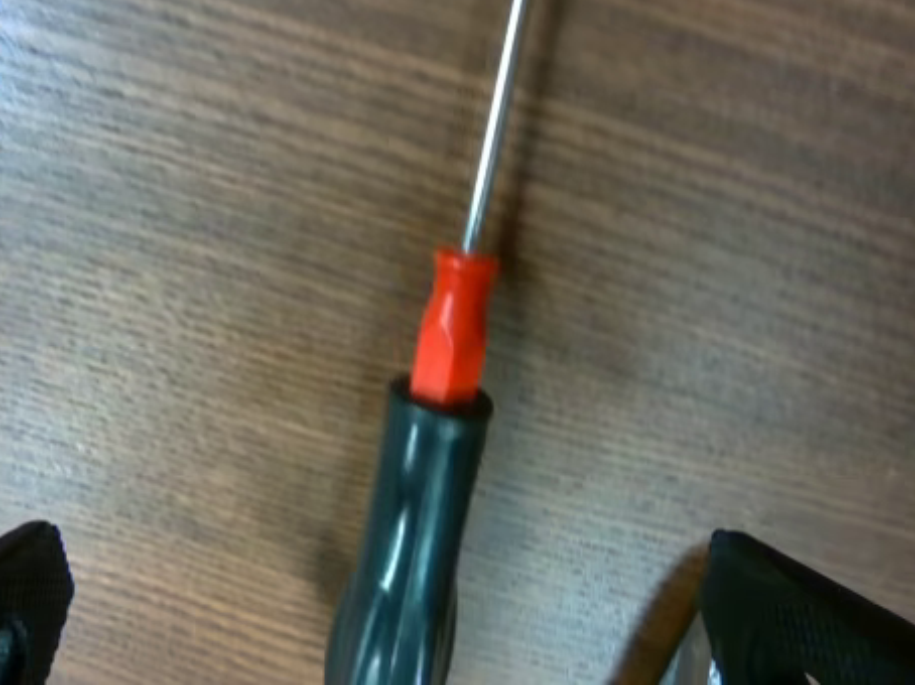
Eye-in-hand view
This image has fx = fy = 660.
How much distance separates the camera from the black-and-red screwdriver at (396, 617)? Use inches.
4.4 inches
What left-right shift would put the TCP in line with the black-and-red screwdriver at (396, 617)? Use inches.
right 0.1 inches
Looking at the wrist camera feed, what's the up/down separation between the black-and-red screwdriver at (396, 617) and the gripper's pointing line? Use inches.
down 0.9 inches
